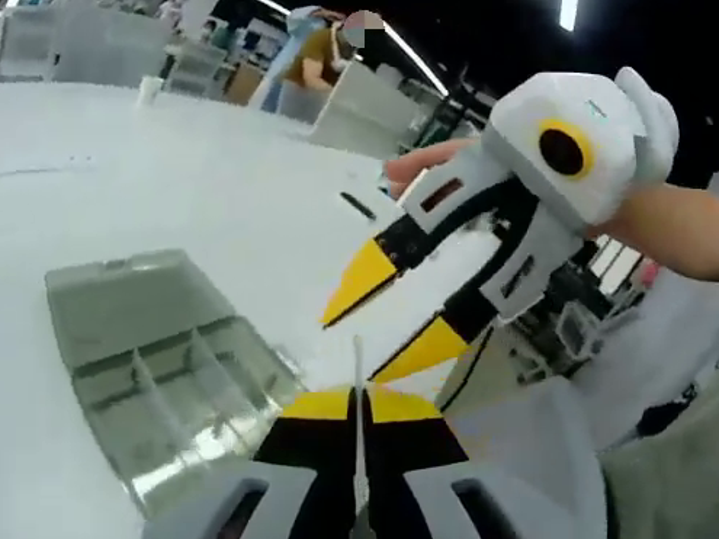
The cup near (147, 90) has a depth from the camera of 59cm.
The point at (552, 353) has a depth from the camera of 259cm.
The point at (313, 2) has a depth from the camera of 354cm.
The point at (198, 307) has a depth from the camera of 26cm.
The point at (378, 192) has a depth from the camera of 101cm.
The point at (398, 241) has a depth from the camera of 15cm.
